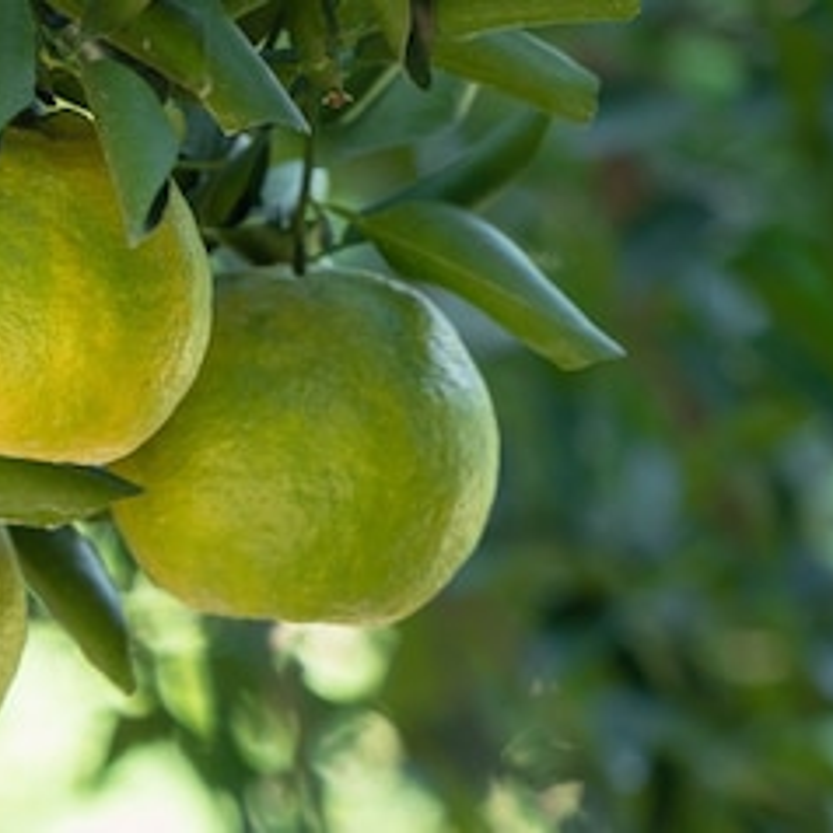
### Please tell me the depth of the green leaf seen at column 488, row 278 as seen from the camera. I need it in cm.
Its depth is about 94.1 cm.

